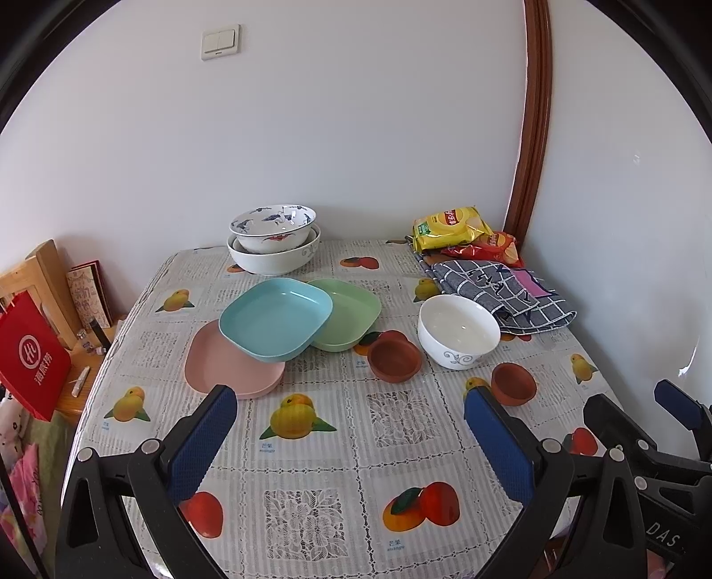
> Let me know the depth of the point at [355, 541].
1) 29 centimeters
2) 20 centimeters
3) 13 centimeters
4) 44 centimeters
2
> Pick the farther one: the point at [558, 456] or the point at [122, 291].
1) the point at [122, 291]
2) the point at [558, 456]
1
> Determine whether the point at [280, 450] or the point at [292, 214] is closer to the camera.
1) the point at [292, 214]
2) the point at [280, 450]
2
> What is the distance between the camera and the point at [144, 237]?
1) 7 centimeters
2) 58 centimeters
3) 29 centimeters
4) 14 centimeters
2
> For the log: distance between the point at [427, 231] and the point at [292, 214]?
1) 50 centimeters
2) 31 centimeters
2
